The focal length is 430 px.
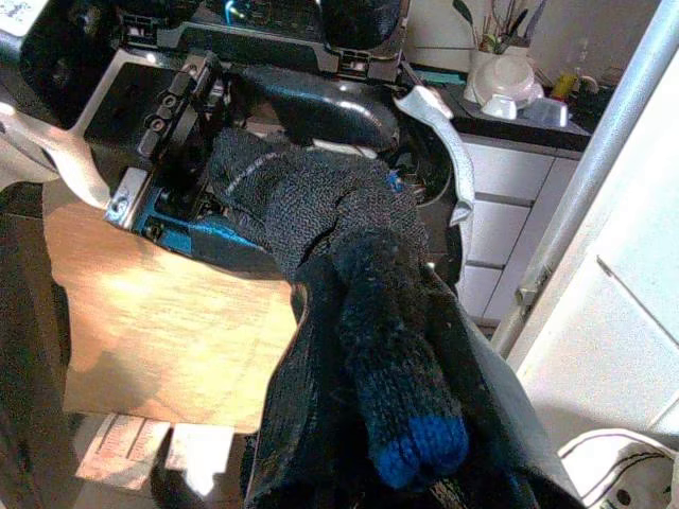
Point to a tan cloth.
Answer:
(160,330)

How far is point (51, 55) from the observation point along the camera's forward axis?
0.390ft

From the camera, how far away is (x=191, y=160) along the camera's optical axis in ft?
0.486

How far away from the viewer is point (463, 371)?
6.3cm

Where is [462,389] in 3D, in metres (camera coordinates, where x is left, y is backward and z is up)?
(-0.018, -0.062, -0.020)

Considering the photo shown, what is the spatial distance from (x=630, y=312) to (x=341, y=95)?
9.99 inches

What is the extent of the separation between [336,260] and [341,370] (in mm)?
25

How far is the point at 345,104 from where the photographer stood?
14.3 centimetres

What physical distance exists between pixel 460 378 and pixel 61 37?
0.135m

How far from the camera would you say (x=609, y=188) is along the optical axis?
0.300 meters

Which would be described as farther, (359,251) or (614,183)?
(614,183)

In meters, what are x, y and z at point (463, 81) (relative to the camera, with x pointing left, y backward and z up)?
(-0.320, -1.102, 0.432)

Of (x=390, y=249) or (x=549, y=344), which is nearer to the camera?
(x=390, y=249)

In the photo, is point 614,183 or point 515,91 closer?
point 614,183

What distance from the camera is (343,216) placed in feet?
0.309

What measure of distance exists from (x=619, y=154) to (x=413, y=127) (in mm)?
254

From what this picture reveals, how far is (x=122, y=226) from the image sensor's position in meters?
0.136

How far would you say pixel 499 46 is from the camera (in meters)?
1.131
